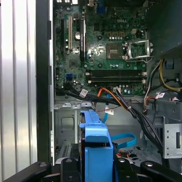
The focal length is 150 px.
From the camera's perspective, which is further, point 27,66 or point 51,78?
point 27,66

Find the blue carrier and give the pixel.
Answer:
(95,152)

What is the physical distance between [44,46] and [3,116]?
275mm

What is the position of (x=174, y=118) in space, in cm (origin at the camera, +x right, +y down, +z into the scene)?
(15.9, 5.3, 29.2)

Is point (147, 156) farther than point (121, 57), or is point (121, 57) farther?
point (121, 57)

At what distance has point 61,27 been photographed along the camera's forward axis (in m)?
0.397

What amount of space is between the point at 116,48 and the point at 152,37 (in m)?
0.094

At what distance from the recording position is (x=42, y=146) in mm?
239

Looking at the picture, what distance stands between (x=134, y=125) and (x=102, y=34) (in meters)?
0.263

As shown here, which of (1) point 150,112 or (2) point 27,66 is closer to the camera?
(1) point 150,112

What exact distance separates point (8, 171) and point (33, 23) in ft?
1.387

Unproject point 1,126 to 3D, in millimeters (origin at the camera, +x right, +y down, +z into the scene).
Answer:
(-250, 99, 405)

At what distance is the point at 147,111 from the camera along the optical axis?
0.384m

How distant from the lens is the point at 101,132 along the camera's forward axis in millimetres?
119

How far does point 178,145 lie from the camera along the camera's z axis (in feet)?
0.875

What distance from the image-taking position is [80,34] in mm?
335

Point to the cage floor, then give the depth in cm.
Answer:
[65, 125], 41.1 cm

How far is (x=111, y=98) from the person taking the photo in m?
0.368

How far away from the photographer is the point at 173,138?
0.873 feet
